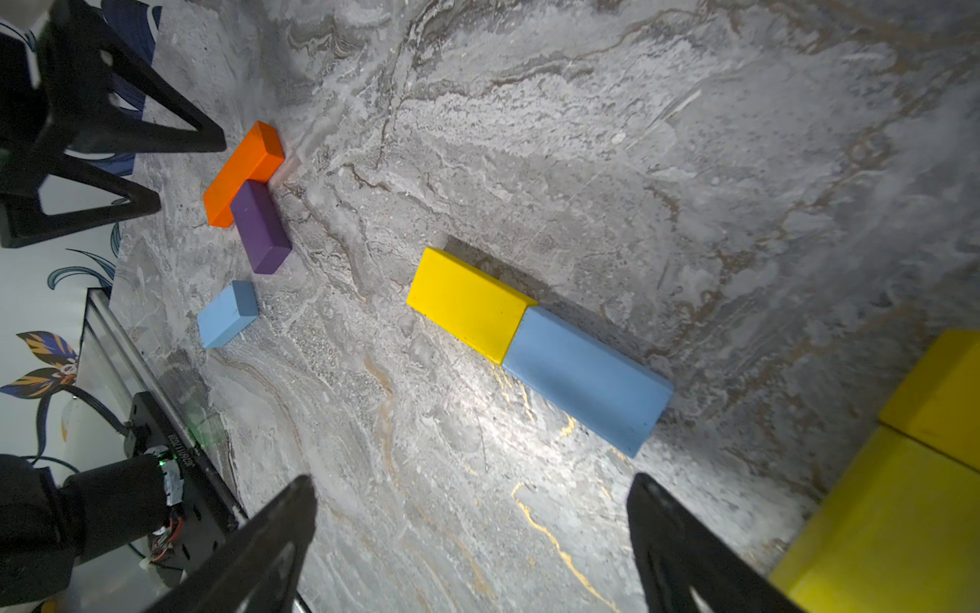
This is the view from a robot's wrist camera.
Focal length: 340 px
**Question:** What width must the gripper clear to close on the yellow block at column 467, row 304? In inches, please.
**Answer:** 1.3 inches

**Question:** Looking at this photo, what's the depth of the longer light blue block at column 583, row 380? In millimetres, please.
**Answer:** 133 millimetres

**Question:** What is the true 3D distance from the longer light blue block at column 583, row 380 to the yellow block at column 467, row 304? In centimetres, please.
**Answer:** 5.9 centimetres

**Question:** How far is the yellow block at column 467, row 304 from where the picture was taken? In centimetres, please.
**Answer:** 15.9 centimetres

